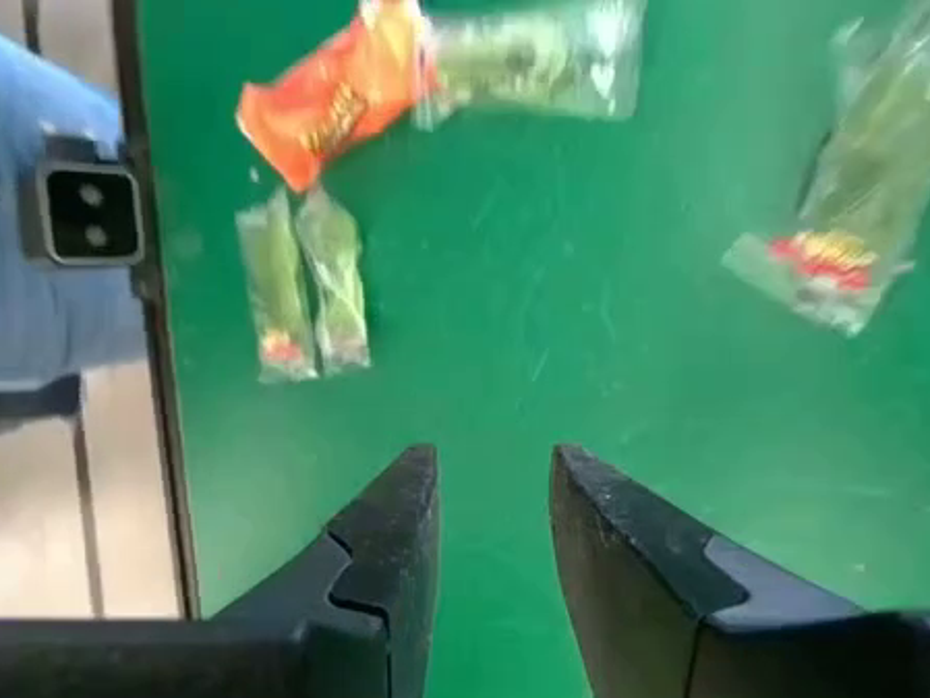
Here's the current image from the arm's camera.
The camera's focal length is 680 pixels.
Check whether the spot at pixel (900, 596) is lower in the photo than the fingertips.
Yes.

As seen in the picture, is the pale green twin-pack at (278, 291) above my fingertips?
Yes.

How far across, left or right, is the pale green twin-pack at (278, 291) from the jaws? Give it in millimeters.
The lateral move that lines the hand up with the pale green twin-pack at (278, 291) is 79 millimetres to the left.

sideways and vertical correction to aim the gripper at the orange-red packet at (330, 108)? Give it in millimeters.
Relative to where the gripper currently aims, the orange-red packet at (330, 108) lies 51 millimetres to the left and 58 millimetres up.

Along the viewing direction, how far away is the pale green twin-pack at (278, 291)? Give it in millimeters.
By my estimate, the pale green twin-pack at (278, 291) is 278 millimetres from the camera.

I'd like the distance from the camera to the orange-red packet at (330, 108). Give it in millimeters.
The estimated depth of the orange-red packet at (330, 108) from the camera is 237 millimetres.

